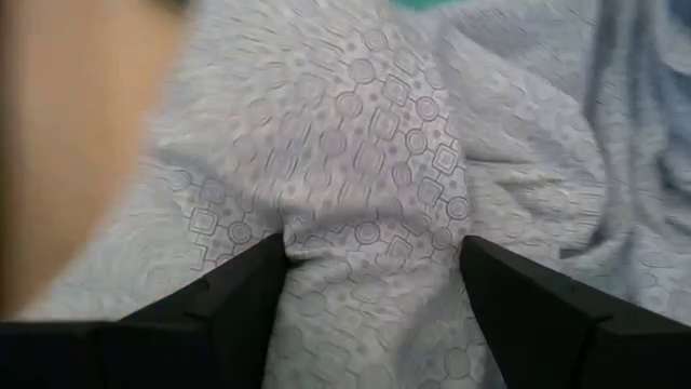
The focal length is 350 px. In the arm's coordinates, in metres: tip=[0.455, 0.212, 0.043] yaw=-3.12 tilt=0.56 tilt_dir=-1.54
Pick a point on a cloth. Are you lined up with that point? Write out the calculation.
Cloth: pixel (373, 231)
Going straight down, the gripper lands at: (379, 255)
Offset right in the image ≈ -0.002 m
Offset up in the image ≈ 0.007 m
Image right, in the arm's axes = (cos(yaw), sin(yaw)) = (cos(-3.12), sin(-3.12)) = (-1.000, -0.022)
Image up, in the arm's axes = (-sin(yaw), cos(yaw)) = (0.022, -1.000)
Move = offset right * image right + offset up * image up = -0.002 * (-1.000, -0.022) + 0.007 * (0.022, -1.000) = (0.002, -0.007) m
New position = tip + move = (0.455, 0.212) + (0.002, -0.007) = (0.457, 0.205) m
Length of the move = sqrt(0.002^2 + (-0.007)^2) = 0.007 m
Lined up (within 0.02 m)? 0.007 < 0.02, so yes
